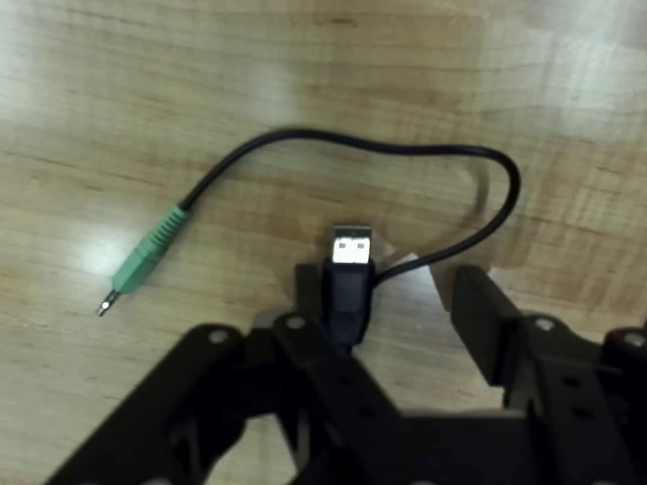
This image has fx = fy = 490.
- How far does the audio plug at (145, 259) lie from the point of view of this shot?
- 163 millimeters
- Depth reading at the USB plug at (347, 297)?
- 159 millimeters
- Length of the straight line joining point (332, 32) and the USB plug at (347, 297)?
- 80 millimeters
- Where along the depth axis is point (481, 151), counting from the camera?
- 152 millimeters
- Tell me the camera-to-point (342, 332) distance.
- 163 millimeters
